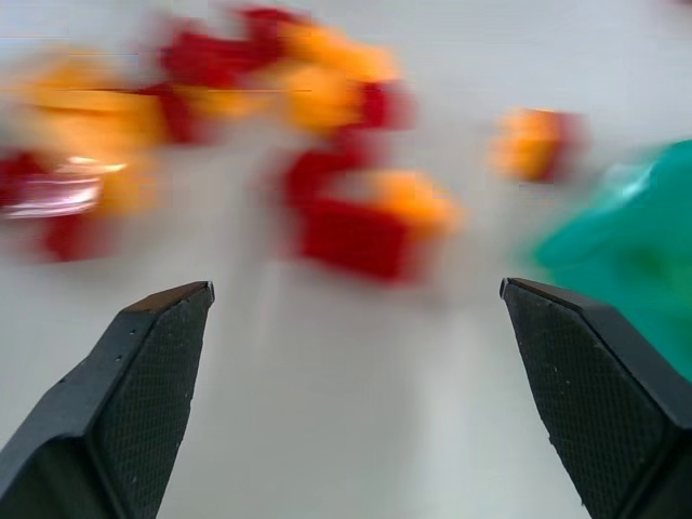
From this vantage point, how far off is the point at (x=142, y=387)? 6.7 cm.
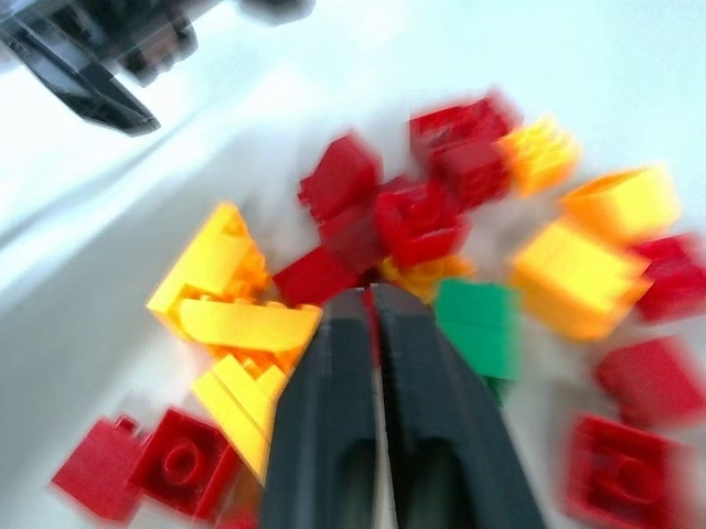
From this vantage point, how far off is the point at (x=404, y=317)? 7.7 cm.
